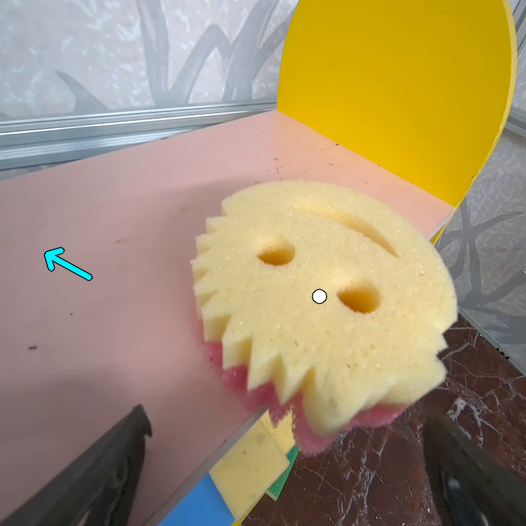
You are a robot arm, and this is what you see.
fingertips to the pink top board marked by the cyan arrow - 14 centimeters
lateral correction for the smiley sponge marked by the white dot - Right
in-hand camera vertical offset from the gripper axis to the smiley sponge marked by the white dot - Up 3 centimeters
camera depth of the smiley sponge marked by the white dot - 10 centimeters
